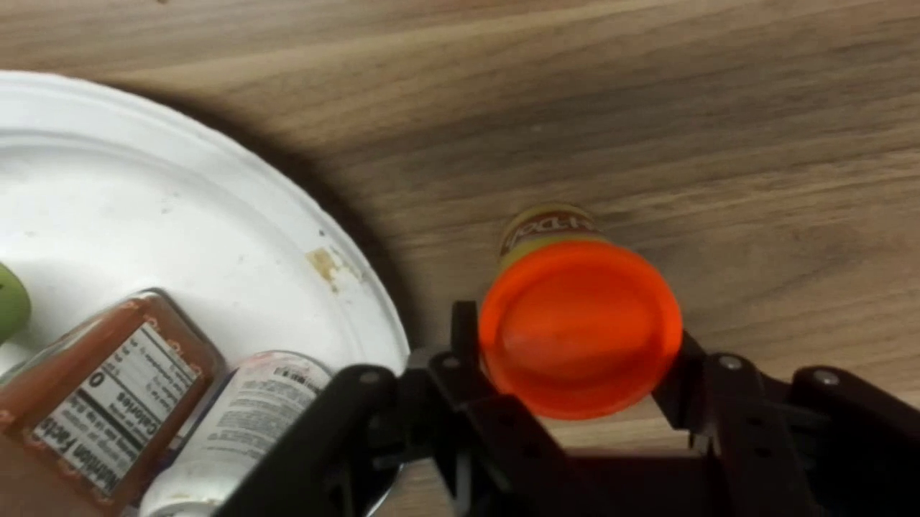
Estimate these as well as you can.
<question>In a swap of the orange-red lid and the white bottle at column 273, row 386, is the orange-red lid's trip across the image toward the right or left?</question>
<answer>Left.</answer>
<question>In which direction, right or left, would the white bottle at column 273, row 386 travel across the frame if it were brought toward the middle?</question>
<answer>Right.</answer>
